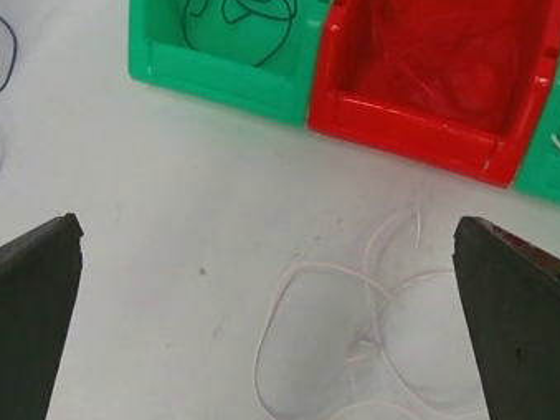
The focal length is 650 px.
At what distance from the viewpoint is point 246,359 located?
37.0cm

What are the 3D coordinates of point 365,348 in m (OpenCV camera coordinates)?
(0.047, 0.076, 0.364)

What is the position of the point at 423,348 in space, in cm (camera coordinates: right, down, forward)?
(7.8, 7.5, 36.1)

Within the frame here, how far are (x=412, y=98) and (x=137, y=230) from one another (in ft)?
0.63

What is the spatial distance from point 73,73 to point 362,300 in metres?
0.25

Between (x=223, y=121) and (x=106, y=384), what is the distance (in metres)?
0.17

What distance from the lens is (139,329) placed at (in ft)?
1.26

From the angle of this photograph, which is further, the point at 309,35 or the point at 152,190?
the point at 152,190

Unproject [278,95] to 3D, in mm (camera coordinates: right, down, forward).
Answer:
(-1, -68, 377)

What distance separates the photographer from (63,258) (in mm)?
138

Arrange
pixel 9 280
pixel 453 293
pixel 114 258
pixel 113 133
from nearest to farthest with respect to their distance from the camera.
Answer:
1. pixel 9 280
2. pixel 453 293
3. pixel 114 258
4. pixel 113 133

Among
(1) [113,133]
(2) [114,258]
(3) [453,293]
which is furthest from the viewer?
(1) [113,133]

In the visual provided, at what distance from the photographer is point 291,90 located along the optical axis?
0.37m

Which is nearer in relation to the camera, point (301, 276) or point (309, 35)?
point (309, 35)

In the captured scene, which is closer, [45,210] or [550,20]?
[550,20]

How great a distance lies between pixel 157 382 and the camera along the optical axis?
372mm

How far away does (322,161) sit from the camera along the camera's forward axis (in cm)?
40.4

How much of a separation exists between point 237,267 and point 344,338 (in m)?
0.07

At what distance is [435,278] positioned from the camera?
372mm

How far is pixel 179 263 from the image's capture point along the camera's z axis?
393 millimetres

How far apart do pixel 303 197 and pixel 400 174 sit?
0.200 ft

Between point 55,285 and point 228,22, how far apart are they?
1.109 feet

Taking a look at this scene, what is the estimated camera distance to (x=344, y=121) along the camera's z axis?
0.37 meters
